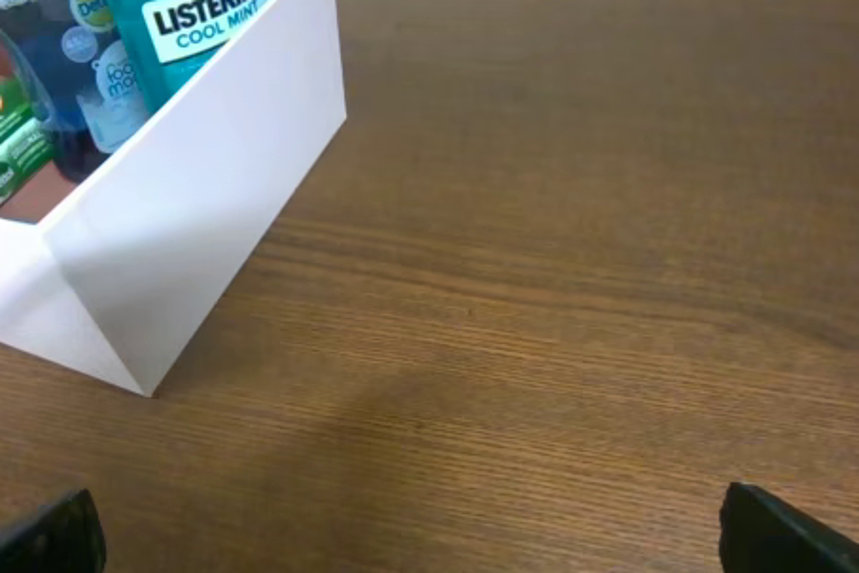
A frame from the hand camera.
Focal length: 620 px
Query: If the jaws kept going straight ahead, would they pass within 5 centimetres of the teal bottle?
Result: no
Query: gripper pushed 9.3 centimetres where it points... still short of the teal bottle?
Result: yes
